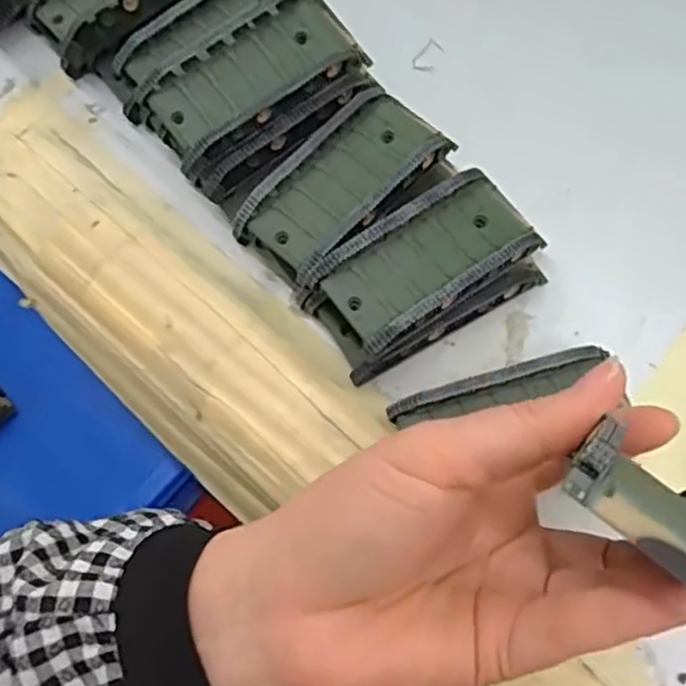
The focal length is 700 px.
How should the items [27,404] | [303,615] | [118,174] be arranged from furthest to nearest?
[27,404] → [118,174] → [303,615]

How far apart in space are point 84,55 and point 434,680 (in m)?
0.32

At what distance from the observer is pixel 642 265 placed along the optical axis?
12.55 inches

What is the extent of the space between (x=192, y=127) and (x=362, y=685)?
0.777ft

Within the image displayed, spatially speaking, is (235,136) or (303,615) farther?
(235,136)

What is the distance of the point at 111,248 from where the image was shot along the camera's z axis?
0.33 m

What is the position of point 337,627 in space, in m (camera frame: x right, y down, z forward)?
(-0.002, 0.077, 0.184)

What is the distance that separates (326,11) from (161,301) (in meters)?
0.15

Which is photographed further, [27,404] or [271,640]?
[27,404]

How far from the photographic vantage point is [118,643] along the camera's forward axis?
7.98 inches

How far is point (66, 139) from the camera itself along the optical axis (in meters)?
0.36

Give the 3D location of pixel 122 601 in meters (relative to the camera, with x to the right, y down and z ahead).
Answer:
(-0.066, 0.078, 0.207)

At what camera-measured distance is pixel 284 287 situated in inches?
12.72

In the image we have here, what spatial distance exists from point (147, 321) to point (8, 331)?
1.076 feet

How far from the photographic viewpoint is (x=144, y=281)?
31.8cm

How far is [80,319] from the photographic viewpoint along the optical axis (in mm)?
325

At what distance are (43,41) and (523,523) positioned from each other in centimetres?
34.7

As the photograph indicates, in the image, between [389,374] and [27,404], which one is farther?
[27,404]

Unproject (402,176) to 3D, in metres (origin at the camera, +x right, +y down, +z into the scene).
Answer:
(0.025, -0.069, 0.299)

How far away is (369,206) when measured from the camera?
11.57 inches

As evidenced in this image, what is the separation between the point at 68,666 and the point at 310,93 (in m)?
0.25

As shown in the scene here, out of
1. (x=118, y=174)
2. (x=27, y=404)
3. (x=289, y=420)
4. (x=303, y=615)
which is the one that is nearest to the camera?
(x=303, y=615)

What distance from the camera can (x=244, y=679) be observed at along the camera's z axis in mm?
192
